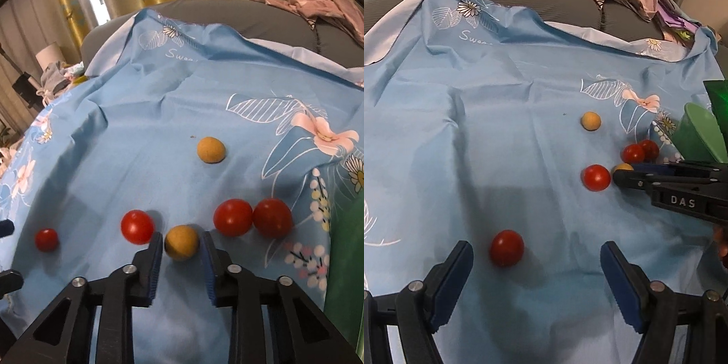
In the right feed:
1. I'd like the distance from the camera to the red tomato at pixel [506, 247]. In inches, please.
Around 5.8 in.
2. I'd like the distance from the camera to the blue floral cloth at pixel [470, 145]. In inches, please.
Around 8.6 in.
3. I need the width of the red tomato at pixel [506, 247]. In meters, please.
Around 0.025 m.
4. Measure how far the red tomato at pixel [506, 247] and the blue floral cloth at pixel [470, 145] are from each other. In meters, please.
Around 0.126 m.
